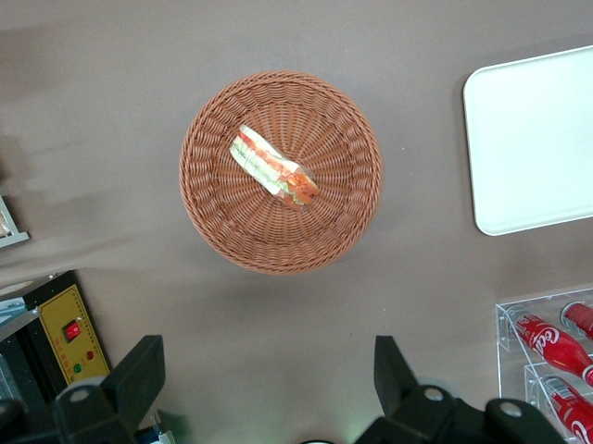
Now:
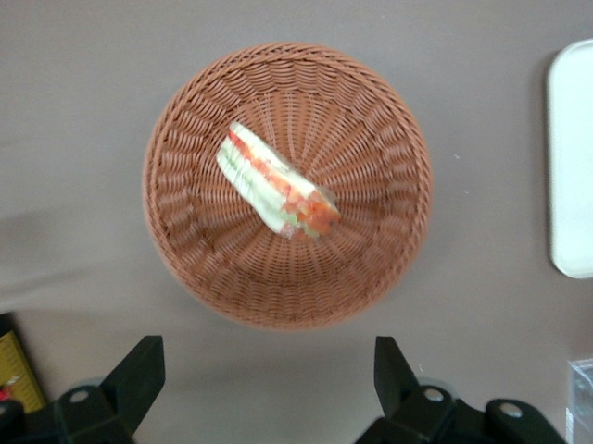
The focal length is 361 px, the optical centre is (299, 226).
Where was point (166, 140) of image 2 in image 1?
[196, 138]
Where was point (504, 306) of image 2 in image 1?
[444, 260]
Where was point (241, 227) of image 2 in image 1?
[248, 200]
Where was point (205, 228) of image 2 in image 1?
[221, 202]
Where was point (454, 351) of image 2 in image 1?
[408, 295]
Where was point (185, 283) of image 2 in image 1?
[209, 240]
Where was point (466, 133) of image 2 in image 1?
[409, 131]
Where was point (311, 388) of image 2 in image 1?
[301, 327]
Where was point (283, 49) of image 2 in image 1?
[277, 75]
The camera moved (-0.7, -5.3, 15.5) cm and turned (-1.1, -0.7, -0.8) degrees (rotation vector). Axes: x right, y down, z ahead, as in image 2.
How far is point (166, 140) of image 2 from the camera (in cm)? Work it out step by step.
In image 1: (196, 138)
Lens distortion: small
Without the rotation = (196, 138) rotated by (1.1, 0.7, 0.8) degrees = (202, 130)
Shift in x = 202 - 166 = 36 px
Pixels from centre = 202 - 299 = -97 px
Depth = (focal length * move right - pixels from centre * move ahead) / shift = (361 * (-0.7) - (-97) * 15.5) / 36 = (-252.7 - (-1503.5)) / 36 = 1250.8 / 36 = 34.7 cm
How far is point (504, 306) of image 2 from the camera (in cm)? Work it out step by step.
In image 1: (444, 260)
Lens distortion: small
Without the rotation = (444, 260) rotated by (1.1, 0.7, 0.8) degrees = (448, 255)
Shift in x = 448 - 504 = -56 px
Pixels from centre = 448 - 299 = 149 px
Depth = (focal length * move right - pixels from centre * move ahead) / shift = (361 * (-0.7) - 149 * 15.5) / (-56) = (-252.7 - 2309.5) / (-56) = -2562.2 / (-56) = 45.8 cm
